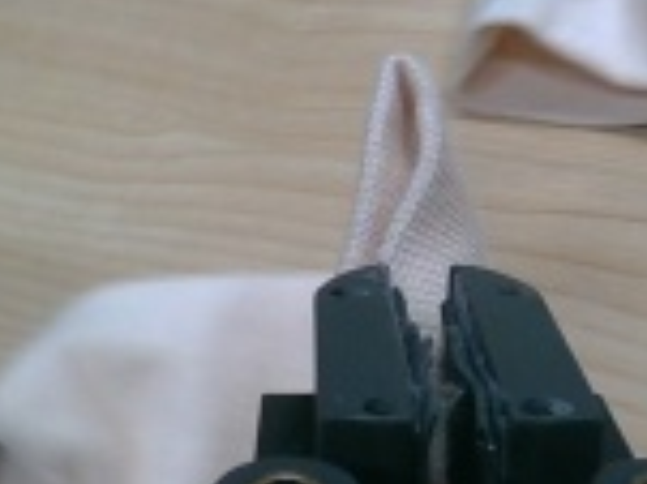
the narrow ribbed strip located at x=413, y=177 depth estimate	0.165 m
the surface at x=293, y=327 z distance from camera	0.174 m
far object the surface at x=224, y=139 vs the surface at x=276, y=409	the surface at x=224, y=139
camera proximity the surface at x=57, y=439 vs the surface at x=267, y=447	the surface at x=267, y=447
the surface at x=447, y=246 camera depth	0.158 m
lens-to-surface at x=53, y=370 distance	0.168 m
true distance the surface at x=267, y=447 to the narrow ribbed strip located at x=413, y=177	0.087 m
